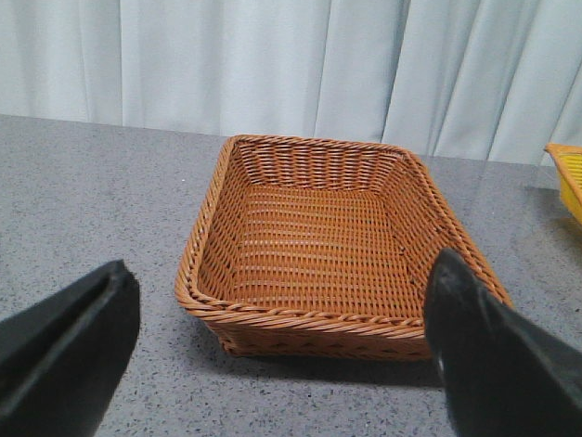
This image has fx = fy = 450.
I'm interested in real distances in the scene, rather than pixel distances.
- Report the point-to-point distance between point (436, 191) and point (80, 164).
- 45.9 centimetres
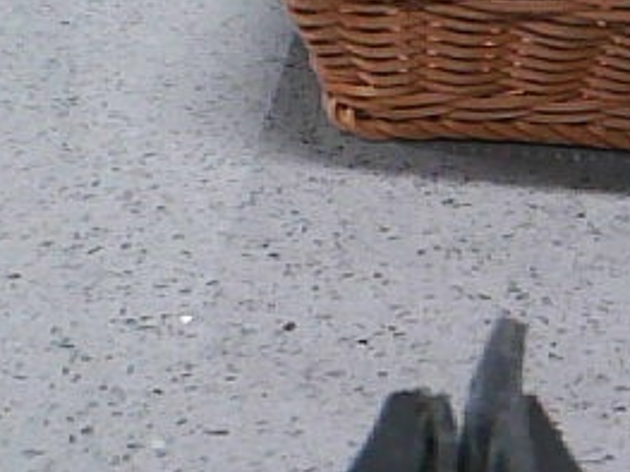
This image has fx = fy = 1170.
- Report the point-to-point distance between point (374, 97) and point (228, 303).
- 8.2 centimetres
